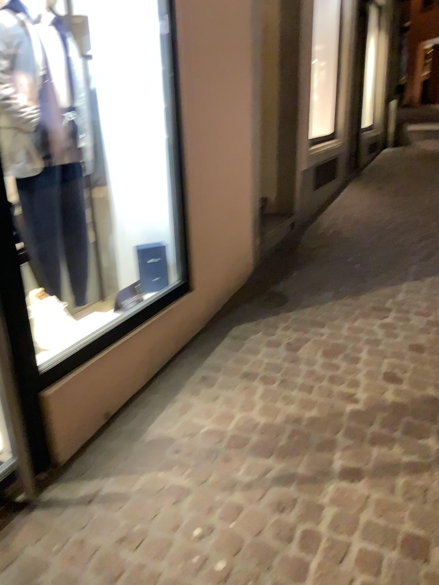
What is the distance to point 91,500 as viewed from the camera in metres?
1.65

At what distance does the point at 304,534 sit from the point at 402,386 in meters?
0.98

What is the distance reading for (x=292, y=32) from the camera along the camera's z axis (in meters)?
4.19

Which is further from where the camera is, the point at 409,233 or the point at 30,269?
the point at 409,233

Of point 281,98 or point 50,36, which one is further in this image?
point 281,98

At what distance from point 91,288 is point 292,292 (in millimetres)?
1557

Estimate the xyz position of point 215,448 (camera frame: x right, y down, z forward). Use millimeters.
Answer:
(-14, 631, 1890)

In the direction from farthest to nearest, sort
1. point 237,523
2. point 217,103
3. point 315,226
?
point 315,226, point 217,103, point 237,523

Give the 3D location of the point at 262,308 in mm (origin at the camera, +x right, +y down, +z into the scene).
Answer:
(285, 144, 3111)

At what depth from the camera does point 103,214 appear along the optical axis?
3.65m

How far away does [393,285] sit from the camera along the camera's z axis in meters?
3.30

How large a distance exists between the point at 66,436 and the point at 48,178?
4.06 ft

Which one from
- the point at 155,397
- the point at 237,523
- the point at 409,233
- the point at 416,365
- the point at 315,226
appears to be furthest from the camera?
the point at 315,226

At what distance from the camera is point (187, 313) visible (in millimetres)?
2703

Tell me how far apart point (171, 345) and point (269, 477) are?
3.30 feet

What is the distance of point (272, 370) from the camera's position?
94.8 inches

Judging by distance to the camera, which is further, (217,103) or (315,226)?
(315,226)

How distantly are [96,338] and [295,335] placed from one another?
119cm

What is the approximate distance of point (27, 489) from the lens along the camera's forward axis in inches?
65.6

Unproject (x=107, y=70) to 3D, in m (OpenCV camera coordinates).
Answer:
(-0.57, -1.11, 2.50)

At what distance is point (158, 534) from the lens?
4.98ft

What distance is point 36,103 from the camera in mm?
2178

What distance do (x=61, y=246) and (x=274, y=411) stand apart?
4.54 feet
